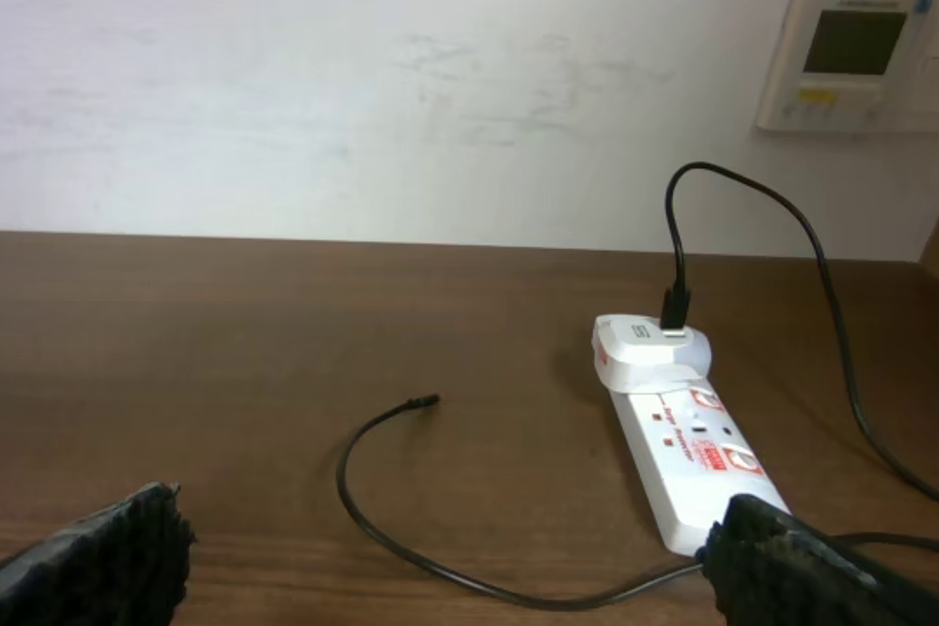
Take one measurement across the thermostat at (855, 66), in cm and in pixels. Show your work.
Actual size: about 13.5 cm
Endpoints: (772, 66), (913, 66)
Size in the image = 913 - 772 = 141 px
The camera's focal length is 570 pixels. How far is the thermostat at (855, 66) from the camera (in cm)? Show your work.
Depth = focal length * actual size / size in the image = 570 * 13.5 / 141 = 54.6 cm
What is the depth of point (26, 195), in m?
0.589
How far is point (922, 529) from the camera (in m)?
0.310
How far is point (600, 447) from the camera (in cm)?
35.7
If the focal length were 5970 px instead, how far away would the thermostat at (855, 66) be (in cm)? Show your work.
Depth = focal length * actual size / size in the image = 5970 * 13.5 / 141 = 571.6 cm
